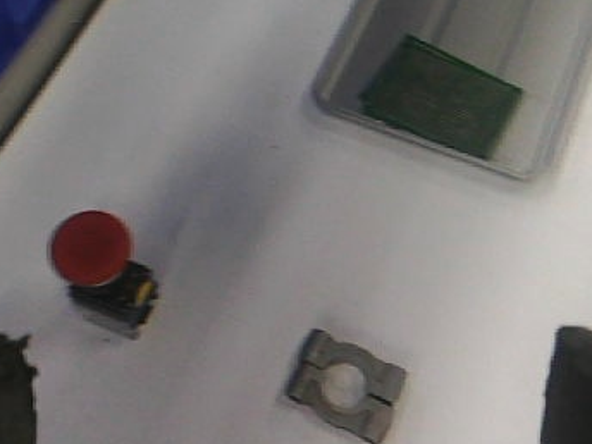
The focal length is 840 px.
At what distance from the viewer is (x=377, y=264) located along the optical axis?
0.464 metres

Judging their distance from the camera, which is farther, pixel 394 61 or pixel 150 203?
pixel 394 61

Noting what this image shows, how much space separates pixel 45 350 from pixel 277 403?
126 mm

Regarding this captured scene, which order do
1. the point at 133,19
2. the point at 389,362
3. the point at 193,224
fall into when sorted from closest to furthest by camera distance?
the point at 389,362 → the point at 193,224 → the point at 133,19

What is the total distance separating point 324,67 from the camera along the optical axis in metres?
0.519

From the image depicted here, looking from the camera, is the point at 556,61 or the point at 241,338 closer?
the point at 241,338

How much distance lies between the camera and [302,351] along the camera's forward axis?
441 mm

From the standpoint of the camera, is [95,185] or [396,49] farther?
[396,49]

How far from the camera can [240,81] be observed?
0.525m

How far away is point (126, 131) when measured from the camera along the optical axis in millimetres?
509

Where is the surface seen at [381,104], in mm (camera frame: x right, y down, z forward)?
(52, -71, 510)

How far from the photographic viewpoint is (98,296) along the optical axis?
0.410 meters

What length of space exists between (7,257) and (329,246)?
0.180 metres

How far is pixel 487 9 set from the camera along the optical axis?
0.542 meters

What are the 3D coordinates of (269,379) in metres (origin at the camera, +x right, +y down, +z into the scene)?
(-0.014, 0.080, 0.435)

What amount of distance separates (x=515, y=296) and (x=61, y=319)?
0.243 metres

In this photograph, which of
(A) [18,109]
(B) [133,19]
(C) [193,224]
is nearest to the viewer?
(C) [193,224]

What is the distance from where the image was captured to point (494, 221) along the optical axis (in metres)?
0.474

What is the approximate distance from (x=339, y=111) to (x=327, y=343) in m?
0.149

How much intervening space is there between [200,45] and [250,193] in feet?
0.379

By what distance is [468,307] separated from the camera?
451 mm

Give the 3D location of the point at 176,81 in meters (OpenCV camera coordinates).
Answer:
(-0.075, -0.088, 0.526)

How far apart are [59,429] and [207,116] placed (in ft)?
0.658
